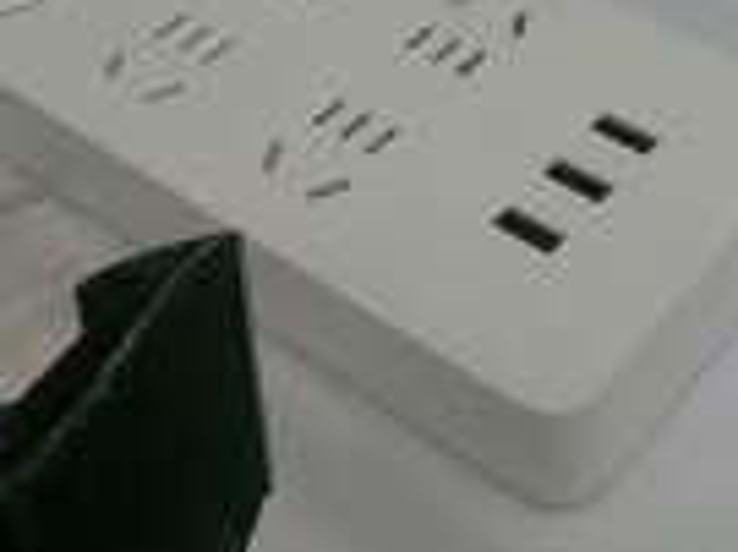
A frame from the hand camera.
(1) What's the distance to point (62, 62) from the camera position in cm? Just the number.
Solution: 24.0
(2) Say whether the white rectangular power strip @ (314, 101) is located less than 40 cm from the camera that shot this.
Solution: Yes.
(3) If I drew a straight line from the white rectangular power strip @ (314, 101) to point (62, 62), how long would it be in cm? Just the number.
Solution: 5.0
